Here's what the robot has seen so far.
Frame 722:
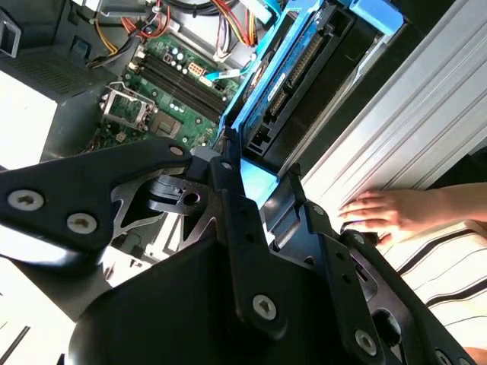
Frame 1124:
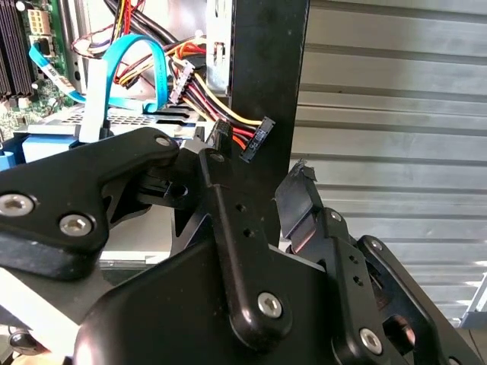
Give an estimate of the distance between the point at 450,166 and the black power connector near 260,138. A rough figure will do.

34 cm

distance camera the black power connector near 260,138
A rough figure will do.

Looks like 15 cm.

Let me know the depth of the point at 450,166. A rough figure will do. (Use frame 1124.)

Somewhere near 38 cm.

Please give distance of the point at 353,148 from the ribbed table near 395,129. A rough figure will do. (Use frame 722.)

About 7 cm.

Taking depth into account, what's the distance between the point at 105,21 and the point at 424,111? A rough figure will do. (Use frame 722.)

Around 48 cm, point to point.

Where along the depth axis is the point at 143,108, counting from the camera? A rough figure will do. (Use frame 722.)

The point at 143,108 sits about 45 cm away.

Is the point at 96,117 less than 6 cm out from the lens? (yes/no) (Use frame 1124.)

No.

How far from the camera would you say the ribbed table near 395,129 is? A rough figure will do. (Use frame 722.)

Maybe 46 cm.

